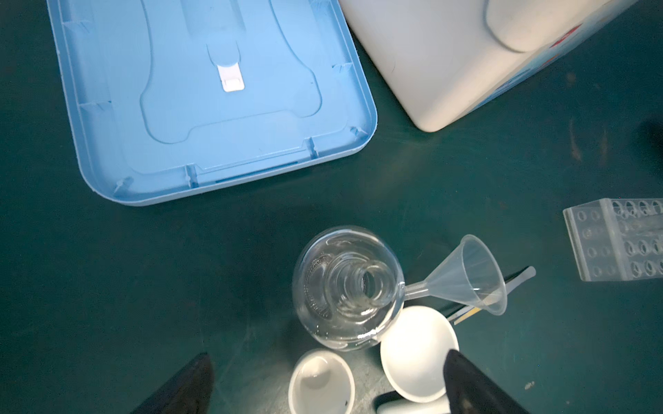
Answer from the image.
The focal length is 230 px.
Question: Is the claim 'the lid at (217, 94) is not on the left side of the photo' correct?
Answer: no

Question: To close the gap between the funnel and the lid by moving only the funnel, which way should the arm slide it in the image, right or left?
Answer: left

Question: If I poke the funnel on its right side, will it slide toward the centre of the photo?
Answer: yes

